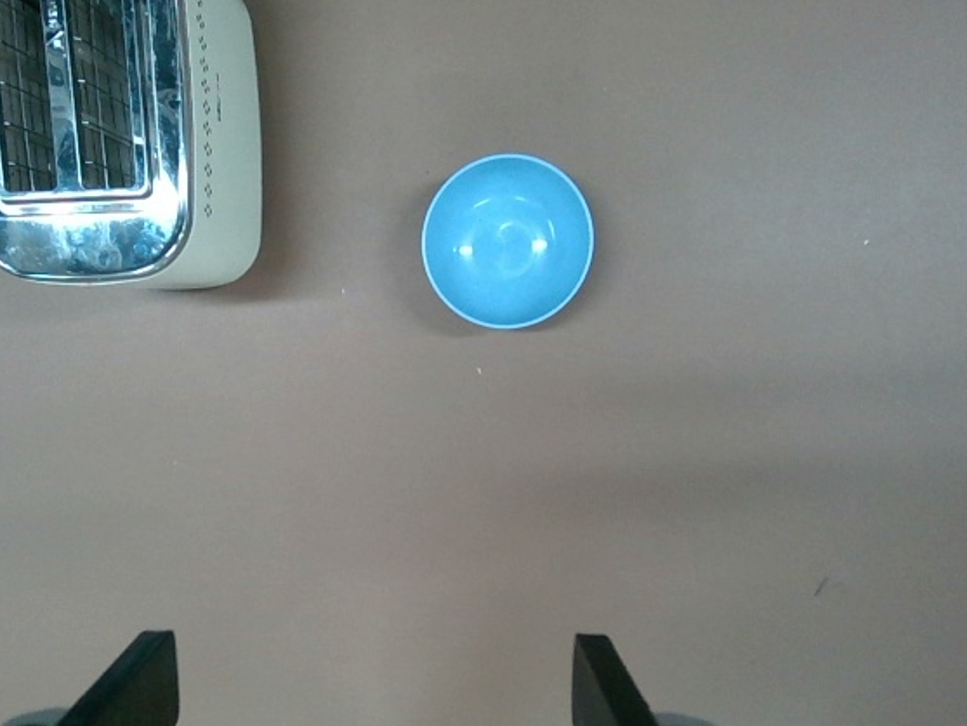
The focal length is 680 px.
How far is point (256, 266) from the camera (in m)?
0.600
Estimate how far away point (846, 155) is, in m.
0.550
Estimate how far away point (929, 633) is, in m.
0.617
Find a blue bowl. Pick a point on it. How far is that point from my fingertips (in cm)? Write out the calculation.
Where the fingertips would meet: at (374, 675), depth ≈ 16.4 cm
Blue bowl: at (509, 238), depth ≈ 57.0 cm
Ahead = object depth − fingertip depth = 57.0 − 16.4 = 40.6 cm
Right of the fingertips ≈ 8.9 cm
Down from the fingertips ≈ -21.6 cm
Distance = √(ahead² + right² + down²) = √(40.6² + 8.9² + (-21.6)²) = 46.8 cm
